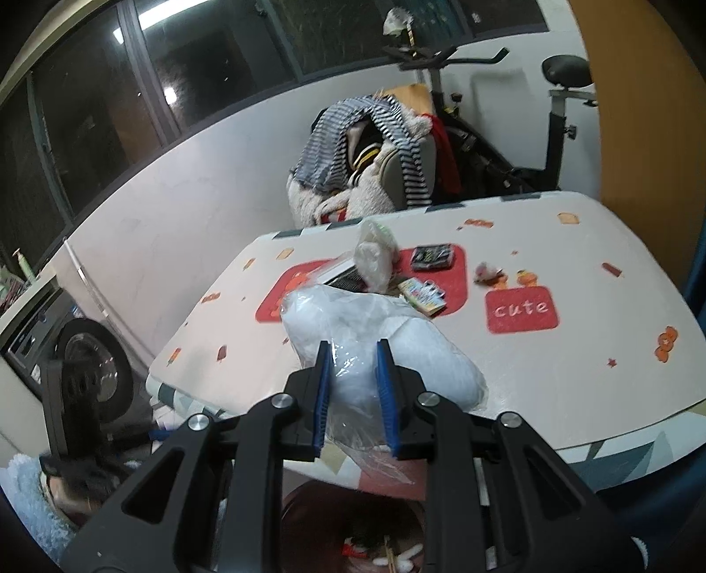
the table at (552, 375) depth estimate:
0.212 m
the colourful packet at (422, 296) depth (from camera):
0.370 m
the dark packet at (433, 257)/the knotted translucent bag at (375, 260) farther from lens:
the dark packet
closer one (the surface at (178, 203), the surface at (344, 336)):
the surface at (344, 336)
distance between the colourful packet at (422, 296) and the surface at (267, 332):
0.262 m
